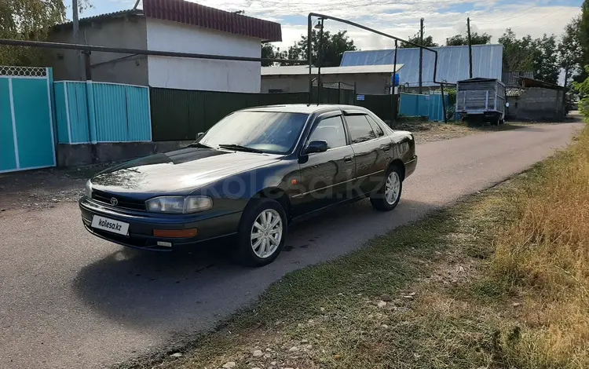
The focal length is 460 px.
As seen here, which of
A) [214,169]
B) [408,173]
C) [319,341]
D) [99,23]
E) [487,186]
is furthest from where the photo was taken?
[99,23]

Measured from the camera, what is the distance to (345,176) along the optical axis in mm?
5660

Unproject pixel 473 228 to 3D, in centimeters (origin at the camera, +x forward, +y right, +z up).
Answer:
(594, 232, -58)

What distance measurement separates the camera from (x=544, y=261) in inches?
171

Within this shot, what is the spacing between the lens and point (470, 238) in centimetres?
556

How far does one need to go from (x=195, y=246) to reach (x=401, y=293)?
1834 millimetres

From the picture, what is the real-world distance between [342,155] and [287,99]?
427 inches

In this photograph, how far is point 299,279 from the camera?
4199mm

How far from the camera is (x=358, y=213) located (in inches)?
264

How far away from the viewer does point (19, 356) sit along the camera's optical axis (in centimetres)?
297

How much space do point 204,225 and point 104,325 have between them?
3.61 ft

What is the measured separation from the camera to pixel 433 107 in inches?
1292

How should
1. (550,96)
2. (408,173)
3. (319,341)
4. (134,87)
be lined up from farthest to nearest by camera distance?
(550,96) > (134,87) > (408,173) > (319,341)

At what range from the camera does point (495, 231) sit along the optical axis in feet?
18.9

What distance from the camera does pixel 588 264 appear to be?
13.7 feet

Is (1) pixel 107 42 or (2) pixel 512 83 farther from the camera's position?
(2) pixel 512 83

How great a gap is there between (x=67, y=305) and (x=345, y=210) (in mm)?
4138

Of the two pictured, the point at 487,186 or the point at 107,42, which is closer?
the point at 487,186

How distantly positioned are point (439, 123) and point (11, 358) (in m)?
27.1

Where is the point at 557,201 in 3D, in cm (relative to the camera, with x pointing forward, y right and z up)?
(607, 349, -22)

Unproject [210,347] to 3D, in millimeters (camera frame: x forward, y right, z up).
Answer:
(3131, -572, -1115)

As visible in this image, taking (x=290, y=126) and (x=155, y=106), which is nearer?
(x=290, y=126)

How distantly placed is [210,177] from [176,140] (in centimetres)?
883
